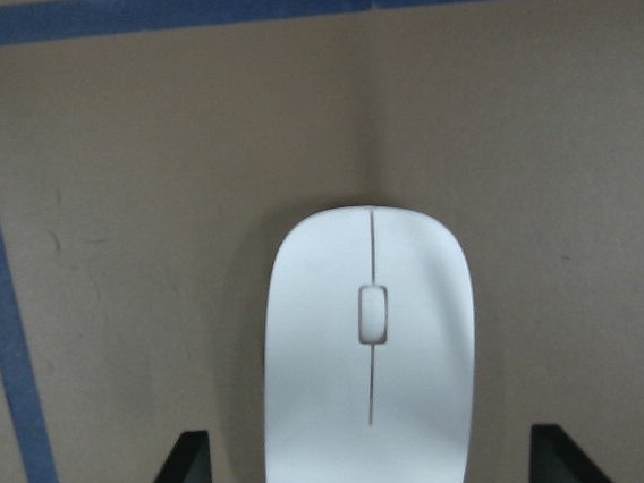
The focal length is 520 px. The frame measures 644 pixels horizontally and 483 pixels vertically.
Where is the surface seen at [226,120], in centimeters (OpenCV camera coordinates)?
(-2.7, -3.4, 14.9)

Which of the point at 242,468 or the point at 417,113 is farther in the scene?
the point at 242,468

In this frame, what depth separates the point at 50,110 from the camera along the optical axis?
0.15 m

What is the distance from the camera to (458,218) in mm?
156

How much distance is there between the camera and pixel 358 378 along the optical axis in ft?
0.48

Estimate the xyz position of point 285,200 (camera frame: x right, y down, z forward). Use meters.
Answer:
(-0.011, -0.012, 0.155)

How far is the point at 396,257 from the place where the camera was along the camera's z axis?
143 mm

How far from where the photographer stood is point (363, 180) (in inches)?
6.04

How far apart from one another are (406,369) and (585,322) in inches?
2.47

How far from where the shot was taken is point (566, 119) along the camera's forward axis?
0.15 meters

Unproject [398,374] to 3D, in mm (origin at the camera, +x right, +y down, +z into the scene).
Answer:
(22, 38, 147)

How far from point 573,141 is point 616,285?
48 millimetres

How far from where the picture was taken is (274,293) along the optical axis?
143 mm

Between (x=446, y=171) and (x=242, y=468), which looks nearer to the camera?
(x=446, y=171)

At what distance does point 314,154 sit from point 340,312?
0.150 ft

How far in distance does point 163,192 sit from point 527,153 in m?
0.11

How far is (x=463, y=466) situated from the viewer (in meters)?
0.15

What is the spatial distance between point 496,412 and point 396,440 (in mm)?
41

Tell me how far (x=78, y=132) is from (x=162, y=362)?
0.07 meters

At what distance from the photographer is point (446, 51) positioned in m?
0.15

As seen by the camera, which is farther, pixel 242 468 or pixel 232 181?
pixel 242 468
